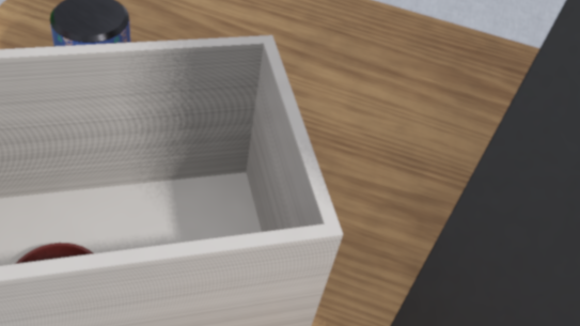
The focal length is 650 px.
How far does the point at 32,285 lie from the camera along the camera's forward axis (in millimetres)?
376

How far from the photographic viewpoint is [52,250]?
55.3 centimetres

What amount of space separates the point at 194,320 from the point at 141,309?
4.5 centimetres

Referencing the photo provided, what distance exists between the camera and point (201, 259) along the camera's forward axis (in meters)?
0.40

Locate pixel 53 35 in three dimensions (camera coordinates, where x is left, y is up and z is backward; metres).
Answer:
(0.224, 0.121, -0.610)

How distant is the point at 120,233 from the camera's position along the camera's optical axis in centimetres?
59.0

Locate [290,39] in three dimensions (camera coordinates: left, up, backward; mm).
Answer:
(0, 155, -808)

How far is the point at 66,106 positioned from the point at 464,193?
0.32m

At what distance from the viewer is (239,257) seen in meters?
0.41

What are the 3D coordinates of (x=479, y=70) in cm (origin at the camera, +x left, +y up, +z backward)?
(-23.8, 11.7, -81.9)

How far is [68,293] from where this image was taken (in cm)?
39.2

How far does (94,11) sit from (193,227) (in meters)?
0.23

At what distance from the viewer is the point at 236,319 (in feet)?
1.55

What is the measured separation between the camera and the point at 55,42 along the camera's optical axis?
0.62m

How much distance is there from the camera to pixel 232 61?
53.7 centimetres

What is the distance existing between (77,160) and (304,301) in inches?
9.84

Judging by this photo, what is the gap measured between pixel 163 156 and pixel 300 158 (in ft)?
0.64
